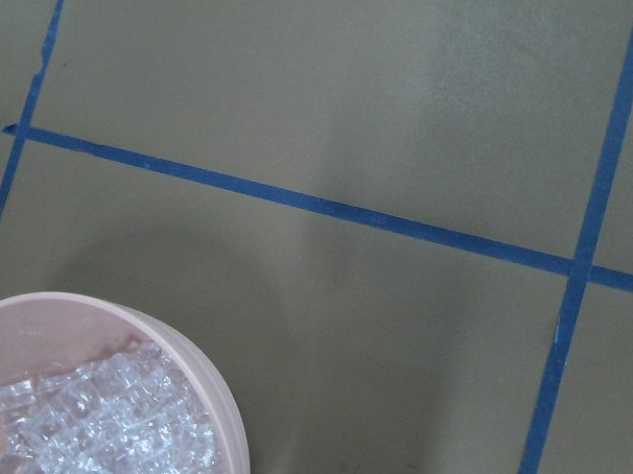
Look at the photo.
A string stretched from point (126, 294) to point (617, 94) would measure 34.1 centimeters.
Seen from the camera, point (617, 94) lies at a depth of 28.5 centimeters.
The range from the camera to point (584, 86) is 29.0 centimeters.
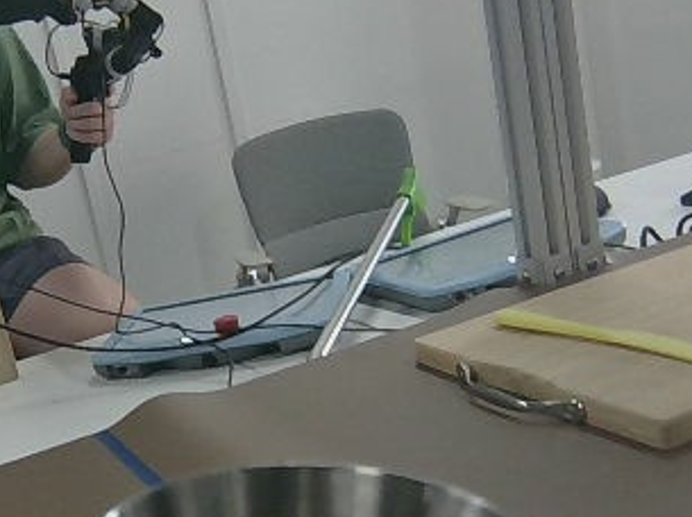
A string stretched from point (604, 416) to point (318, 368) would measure 24.6 centimeters.
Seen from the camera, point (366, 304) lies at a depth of 131.5 centimeters.
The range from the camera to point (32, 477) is 65.7 centimeters.
